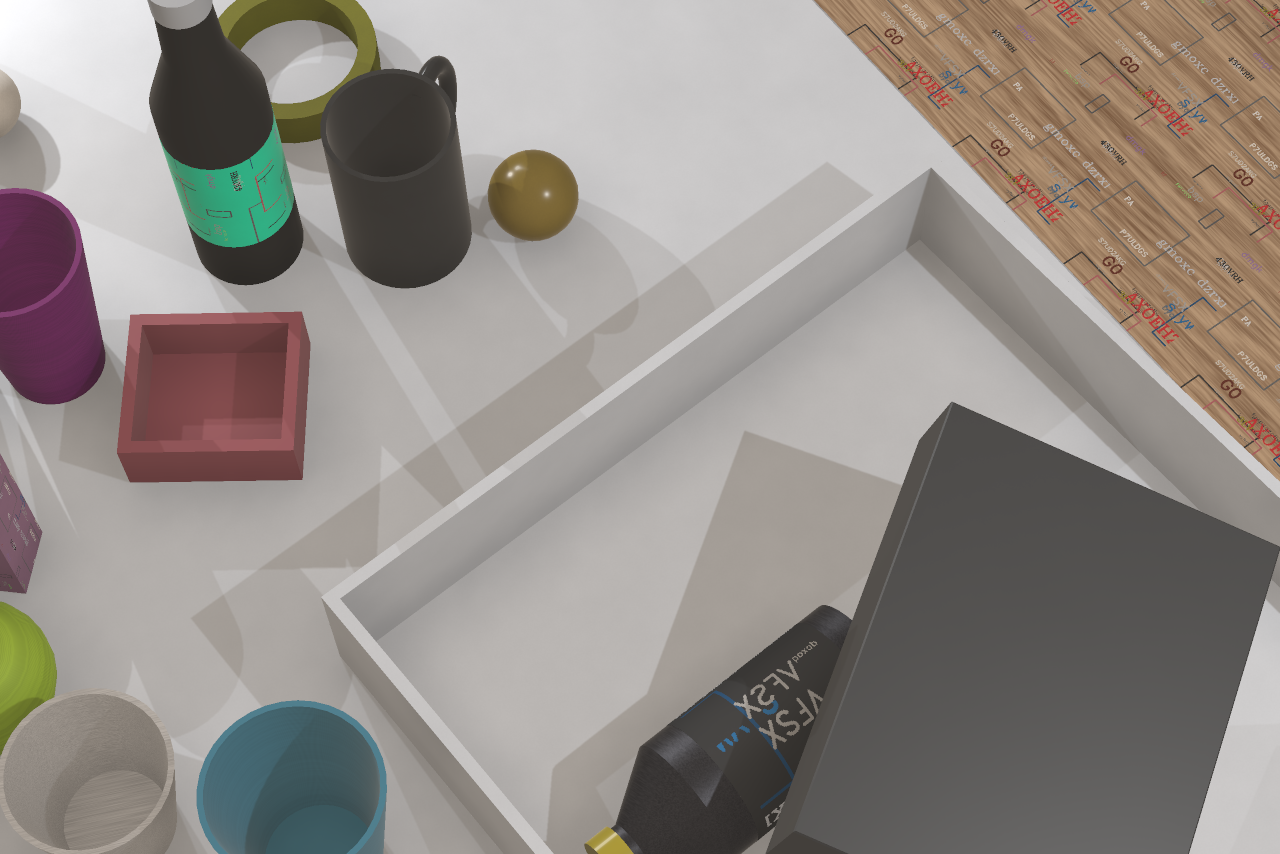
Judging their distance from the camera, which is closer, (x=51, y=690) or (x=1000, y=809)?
(x=1000, y=809)

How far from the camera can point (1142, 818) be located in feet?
3.716

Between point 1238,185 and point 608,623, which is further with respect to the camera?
point 1238,185

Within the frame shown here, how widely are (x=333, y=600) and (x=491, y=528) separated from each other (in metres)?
0.101

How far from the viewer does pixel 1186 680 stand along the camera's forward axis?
3.806ft

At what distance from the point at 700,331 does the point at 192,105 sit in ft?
0.914

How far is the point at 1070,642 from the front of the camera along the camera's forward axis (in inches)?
45.51

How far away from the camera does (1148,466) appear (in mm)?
1316

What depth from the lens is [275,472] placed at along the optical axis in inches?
51.81

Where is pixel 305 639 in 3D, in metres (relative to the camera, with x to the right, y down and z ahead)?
(-0.171, 0.109, 1.282)

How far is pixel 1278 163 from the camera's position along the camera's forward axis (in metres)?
2.404

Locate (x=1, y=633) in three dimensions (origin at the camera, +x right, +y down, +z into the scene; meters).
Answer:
(-0.309, 0.100, 1.212)

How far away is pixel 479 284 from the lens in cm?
137.8

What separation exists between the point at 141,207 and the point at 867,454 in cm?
43.1

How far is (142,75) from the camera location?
4.747ft

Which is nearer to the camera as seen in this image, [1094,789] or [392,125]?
[1094,789]

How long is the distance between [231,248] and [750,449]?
299 millimetres
